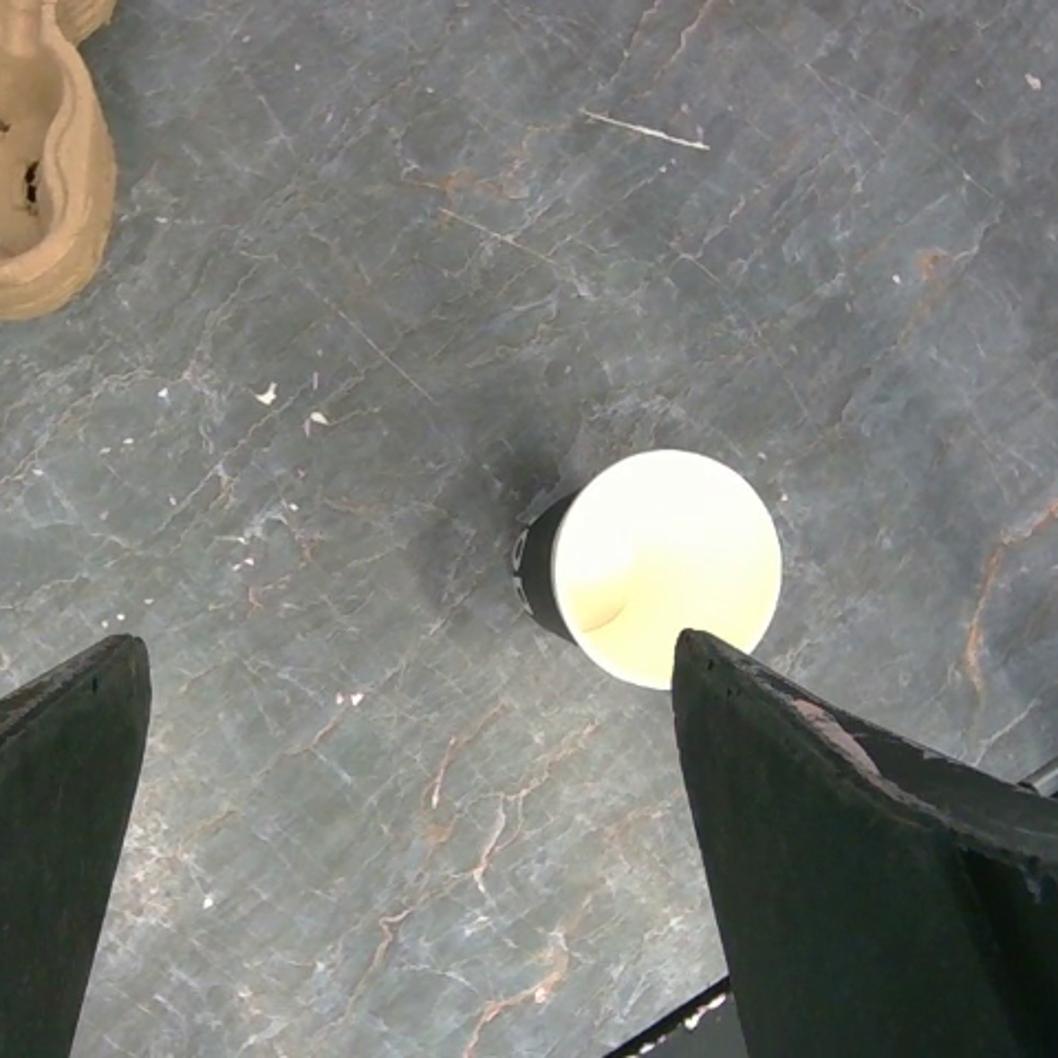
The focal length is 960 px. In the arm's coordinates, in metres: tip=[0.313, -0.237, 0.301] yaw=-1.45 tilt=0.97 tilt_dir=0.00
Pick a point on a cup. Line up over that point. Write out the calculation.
Cup: pixel (646, 556)
Where the gripper would land: (302, 622)
Error right in the picture ≈ 0.123 m
Error up in the picture ≈ 0.024 m
Picture right, in the arm's axes = (cos(yaw), sin(yaw)) = (cos(-1.45), sin(-1.45)) = (0.121, -0.993)
Picture up, in the arm's axes = (-sin(yaw), cos(yaw)) = (0.993, 0.121)
Move = error right × picture right + error up × picture up = 0.123 × (0.121, -0.993) + 0.024 × (0.993, 0.121) = (0.039, -0.119) m
Target = tip + move = (0.313, -0.237) + (0.039, -0.119) = (0.352, -0.356) m
Length of the move = √(0.039² + (-0.119)²) = 0.125 m
Already lined up (within 0.02 m)? 0.125 ≥ 0.02, so no
